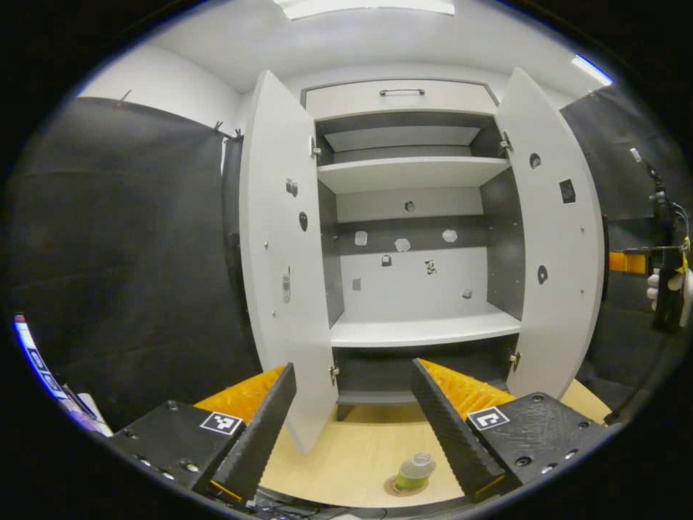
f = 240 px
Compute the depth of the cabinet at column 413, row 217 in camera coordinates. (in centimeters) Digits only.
66.6
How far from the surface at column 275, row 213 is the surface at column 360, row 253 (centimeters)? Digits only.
43.2
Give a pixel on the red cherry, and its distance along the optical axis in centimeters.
not visible
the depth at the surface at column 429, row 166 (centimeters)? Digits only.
46.5
